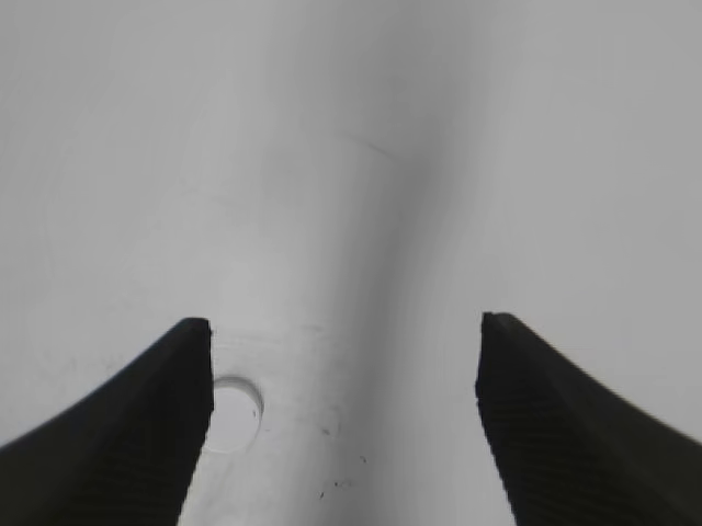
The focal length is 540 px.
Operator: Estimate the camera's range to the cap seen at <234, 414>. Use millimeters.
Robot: About 316 mm
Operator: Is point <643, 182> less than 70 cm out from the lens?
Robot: Yes
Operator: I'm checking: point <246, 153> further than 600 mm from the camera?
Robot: No
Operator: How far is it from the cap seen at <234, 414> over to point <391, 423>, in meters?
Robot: About 0.093 m
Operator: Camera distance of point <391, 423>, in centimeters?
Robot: About 32.6 cm
